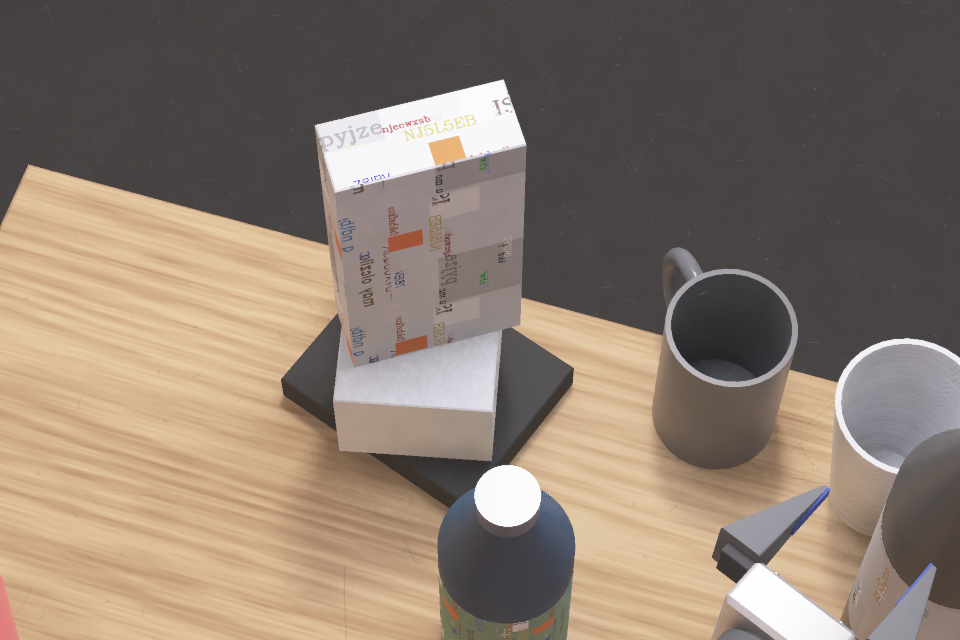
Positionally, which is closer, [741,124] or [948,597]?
[948,597]

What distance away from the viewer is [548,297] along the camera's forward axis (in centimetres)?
239.6

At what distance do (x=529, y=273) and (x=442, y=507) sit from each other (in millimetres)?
1147

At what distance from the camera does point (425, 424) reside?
1.226m

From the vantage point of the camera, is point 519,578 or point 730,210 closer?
point 519,578

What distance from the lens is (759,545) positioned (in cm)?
101.8

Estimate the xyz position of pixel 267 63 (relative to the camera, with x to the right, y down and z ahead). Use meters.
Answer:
(-0.227, -0.274, 2.525)

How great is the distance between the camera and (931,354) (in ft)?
3.938

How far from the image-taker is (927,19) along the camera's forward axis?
8.368ft

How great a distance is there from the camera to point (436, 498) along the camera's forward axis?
1274mm

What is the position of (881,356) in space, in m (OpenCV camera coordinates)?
(0.204, 0.019, 1.204)

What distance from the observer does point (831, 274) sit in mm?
2409

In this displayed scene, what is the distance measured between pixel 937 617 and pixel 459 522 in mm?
227

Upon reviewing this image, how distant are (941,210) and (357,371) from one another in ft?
4.420

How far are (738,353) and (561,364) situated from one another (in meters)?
0.098

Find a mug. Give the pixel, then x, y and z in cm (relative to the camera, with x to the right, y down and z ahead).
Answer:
(724,346), at (13.4, 1.5, 129.5)

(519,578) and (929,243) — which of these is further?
(929,243)

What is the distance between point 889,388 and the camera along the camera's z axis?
123.3 cm

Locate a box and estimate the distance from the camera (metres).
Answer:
(425, 221), 1.103 metres
